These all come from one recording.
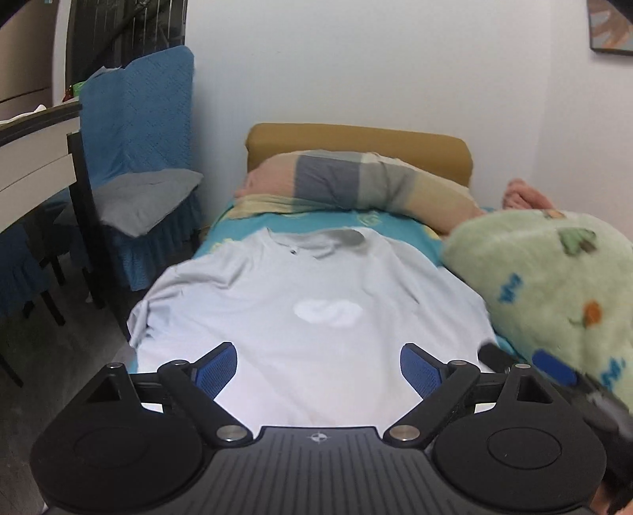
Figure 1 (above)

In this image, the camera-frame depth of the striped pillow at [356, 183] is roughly 731 mm.
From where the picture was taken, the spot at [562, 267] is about 350 mm away.
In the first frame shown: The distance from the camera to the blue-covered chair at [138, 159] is 937 mm.
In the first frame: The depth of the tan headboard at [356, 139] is 967 mm.
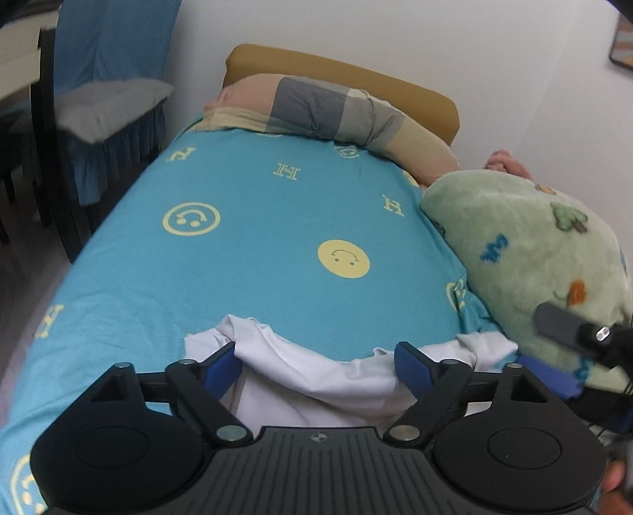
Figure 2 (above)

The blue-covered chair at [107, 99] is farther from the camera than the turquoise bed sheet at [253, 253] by 194 mm.
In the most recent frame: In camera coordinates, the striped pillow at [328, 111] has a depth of 618 mm.
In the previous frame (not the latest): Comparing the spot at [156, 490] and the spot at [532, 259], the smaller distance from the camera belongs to the spot at [156, 490].
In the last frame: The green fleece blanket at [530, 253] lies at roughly 369 mm from the camera.
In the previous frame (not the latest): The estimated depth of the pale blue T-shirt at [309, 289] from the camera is 481 mm.
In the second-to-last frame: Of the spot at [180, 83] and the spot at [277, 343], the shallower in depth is the spot at [277, 343].
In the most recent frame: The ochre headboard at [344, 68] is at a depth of 826 mm.
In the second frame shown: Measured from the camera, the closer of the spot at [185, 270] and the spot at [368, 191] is the spot at [185, 270].
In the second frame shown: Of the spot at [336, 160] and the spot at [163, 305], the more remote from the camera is the spot at [336, 160].
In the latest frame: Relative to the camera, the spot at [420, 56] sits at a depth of 824 mm.
